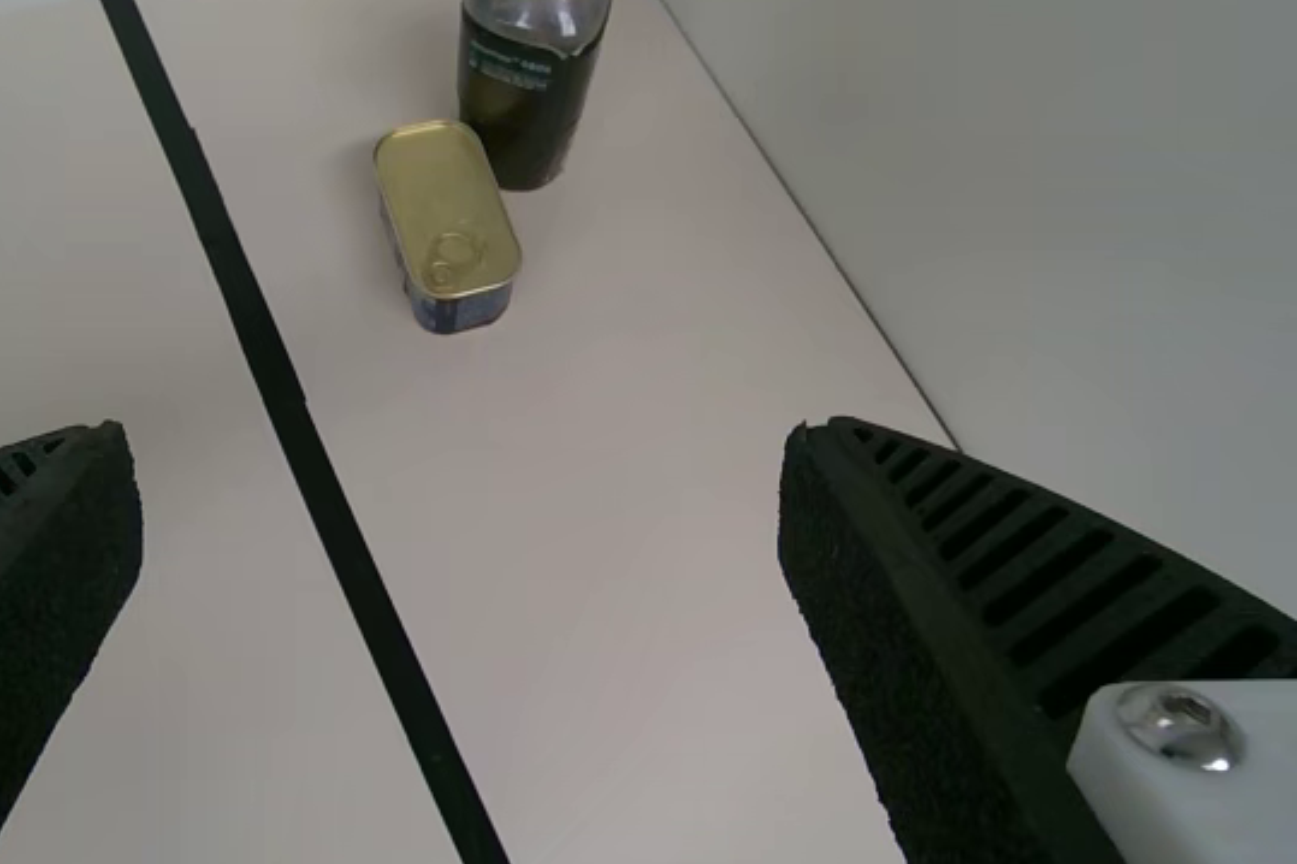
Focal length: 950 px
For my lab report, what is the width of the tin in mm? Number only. 57
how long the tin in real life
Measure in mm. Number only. 107
